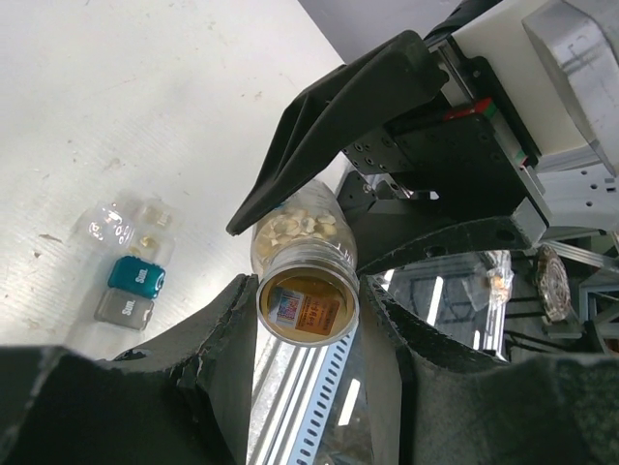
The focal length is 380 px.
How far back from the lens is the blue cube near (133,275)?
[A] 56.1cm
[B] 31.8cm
[B]
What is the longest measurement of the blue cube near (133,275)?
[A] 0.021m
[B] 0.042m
[B]
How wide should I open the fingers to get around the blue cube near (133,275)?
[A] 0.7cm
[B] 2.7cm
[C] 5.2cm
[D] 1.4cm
[B]
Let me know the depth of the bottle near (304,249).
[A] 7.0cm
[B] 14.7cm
[B]
